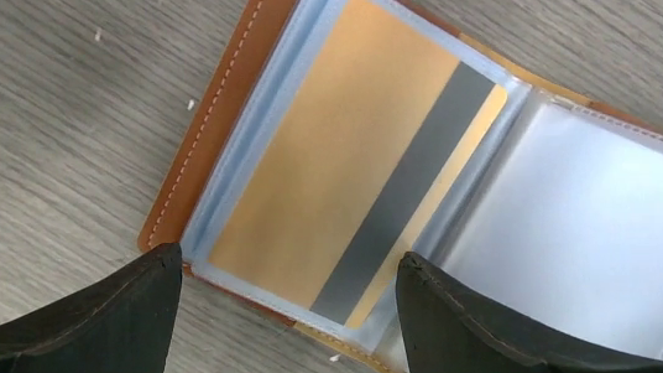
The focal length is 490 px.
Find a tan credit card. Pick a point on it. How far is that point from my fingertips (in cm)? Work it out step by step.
Where the fingertips would meet: at (285, 261), depth ~ 14.9 cm
Tan credit card: at (387, 117), depth ~ 13.8 cm
Forward = object depth - fingertip depth = 13.8 - 14.9 = -1.1 cm
Right of the fingertips ~ 2.9 cm
Down from the fingertips ~ -4.2 cm
Straight-line distance = sqrt(forward**2 + right**2 + down**2) = sqrt((-1.1)**2 + 2.9**2 + (-4.2)**2) = 5.2 cm
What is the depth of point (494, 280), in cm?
14.4
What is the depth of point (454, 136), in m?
0.139
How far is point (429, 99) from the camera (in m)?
0.137
